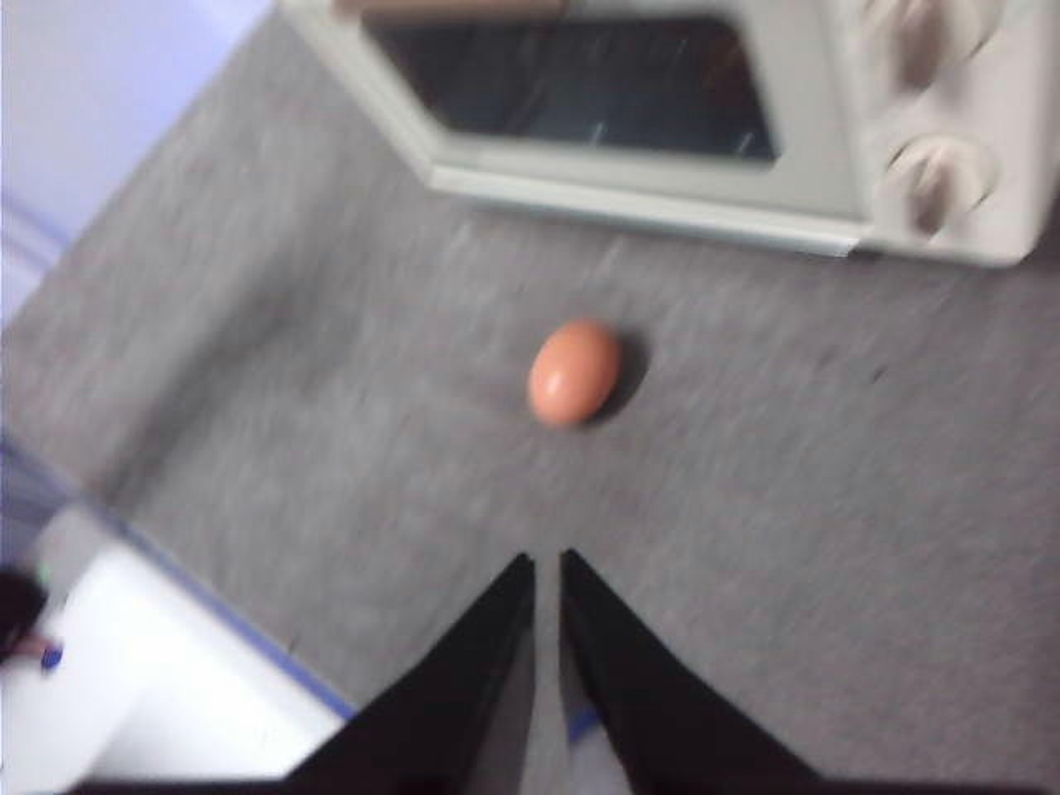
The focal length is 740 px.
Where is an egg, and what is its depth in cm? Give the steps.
Location: (580, 360)
Edge pixels: (548, 425), (599, 323)
Size in the image = √((599 − 548)² + (425 − 323)²) = 114 px
Actual size ≈ 6.1 cm
Depth = focal length × actual size ÷ size in the image = 740 × 6.1 ÷ 114 = 39.6 cm
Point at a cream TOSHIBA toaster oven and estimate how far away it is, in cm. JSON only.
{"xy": [812, 125], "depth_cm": 30.5}
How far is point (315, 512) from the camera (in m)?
0.451
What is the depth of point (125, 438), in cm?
56.9
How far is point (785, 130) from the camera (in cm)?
31.6
